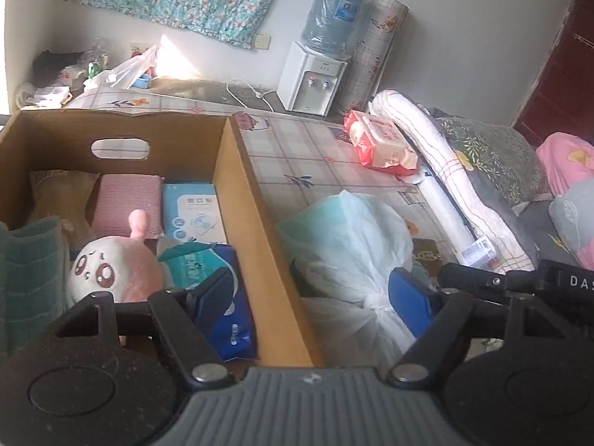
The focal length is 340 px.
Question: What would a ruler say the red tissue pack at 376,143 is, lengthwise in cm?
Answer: 18.6 centimetres.

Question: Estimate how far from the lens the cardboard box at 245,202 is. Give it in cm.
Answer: 33.1 centimetres.

